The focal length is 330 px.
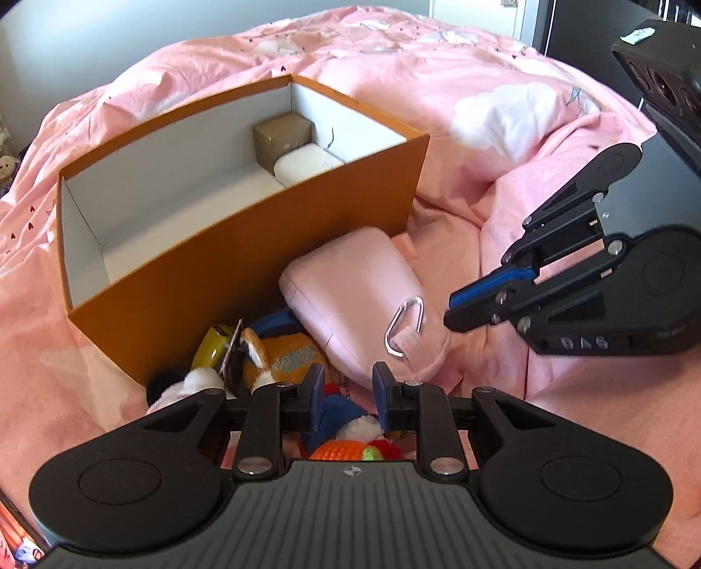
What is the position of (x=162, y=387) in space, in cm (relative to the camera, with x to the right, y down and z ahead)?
(-13.5, 6.7, 19.9)

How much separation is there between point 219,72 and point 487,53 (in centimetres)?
52.5

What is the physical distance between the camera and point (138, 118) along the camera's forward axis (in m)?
0.49

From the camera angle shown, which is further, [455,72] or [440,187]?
[455,72]

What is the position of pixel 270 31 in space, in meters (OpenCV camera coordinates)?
(-0.286, -0.917, 0.847)

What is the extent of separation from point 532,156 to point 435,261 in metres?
0.18

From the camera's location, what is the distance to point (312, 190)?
20.1cm

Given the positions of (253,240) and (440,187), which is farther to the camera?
(440,187)

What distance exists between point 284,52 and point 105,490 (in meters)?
0.85

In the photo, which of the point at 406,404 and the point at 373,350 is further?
the point at 373,350

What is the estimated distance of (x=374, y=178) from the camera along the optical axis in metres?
0.24

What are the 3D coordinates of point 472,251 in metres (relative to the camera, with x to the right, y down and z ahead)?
(0.110, -0.038, 0.285)

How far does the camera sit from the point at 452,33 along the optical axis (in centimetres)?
76.3

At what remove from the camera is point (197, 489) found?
4.9cm

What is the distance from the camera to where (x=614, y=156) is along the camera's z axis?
0.398 ft

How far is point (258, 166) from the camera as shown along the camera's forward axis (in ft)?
1.26

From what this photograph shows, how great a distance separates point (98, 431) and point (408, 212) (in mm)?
328

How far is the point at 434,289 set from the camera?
26.5cm

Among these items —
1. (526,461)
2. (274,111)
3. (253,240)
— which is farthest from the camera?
(274,111)

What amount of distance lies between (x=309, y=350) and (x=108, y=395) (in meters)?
0.17

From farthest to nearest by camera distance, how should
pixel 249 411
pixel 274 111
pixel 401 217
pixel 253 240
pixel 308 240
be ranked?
1. pixel 274 111
2. pixel 401 217
3. pixel 308 240
4. pixel 253 240
5. pixel 249 411

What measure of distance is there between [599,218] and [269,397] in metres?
0.15

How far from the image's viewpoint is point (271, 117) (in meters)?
0.35
